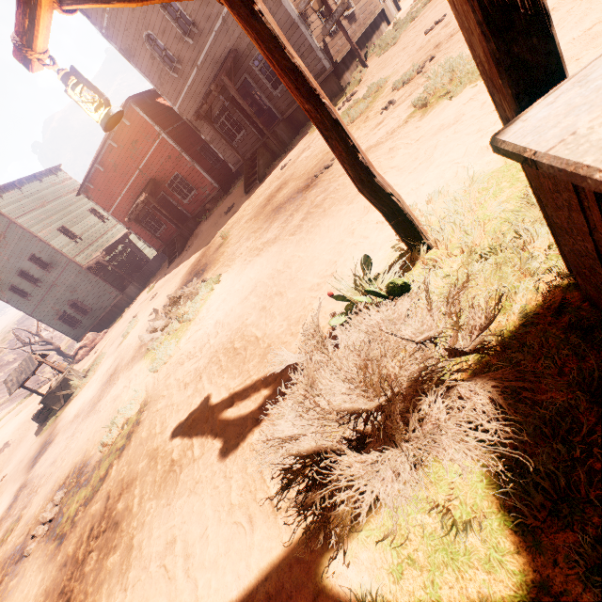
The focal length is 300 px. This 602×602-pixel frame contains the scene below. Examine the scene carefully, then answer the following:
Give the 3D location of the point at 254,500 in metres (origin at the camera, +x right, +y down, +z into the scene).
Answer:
(-0.32, 1.39, 2.09)

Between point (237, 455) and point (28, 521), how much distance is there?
6.33 m

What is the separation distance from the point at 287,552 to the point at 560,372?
1.68 m

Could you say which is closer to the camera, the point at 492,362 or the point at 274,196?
the point at 492,362

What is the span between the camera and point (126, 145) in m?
17.9

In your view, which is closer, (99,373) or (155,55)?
(99,373)

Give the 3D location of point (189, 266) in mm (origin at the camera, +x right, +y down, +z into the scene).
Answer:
(-4522, -1393, 12211)

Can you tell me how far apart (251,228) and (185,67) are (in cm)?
1117

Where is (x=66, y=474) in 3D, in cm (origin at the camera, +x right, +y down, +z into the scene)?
(-463, 342, 594)

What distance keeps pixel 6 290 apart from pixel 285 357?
31714 millimetres

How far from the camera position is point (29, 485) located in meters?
7.73

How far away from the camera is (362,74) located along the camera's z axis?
1086 cm

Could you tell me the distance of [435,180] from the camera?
122 inches

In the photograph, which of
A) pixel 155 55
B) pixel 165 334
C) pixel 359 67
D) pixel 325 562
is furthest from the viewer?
pixel 155 55

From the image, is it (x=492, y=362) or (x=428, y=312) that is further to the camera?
(x=428, y=312)

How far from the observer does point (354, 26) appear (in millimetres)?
13352

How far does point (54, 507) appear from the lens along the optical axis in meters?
5.16

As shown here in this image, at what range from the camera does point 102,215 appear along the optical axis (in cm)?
2666

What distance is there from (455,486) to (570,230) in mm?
1141

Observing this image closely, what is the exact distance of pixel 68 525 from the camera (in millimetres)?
4211

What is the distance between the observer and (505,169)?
2.40m

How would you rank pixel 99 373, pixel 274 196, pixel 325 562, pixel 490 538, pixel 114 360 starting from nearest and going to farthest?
pixel 490 538
pixel 325 562
pixel 274 196
pixel 114 360
pixel 99 373

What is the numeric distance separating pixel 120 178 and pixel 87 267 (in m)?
7.45
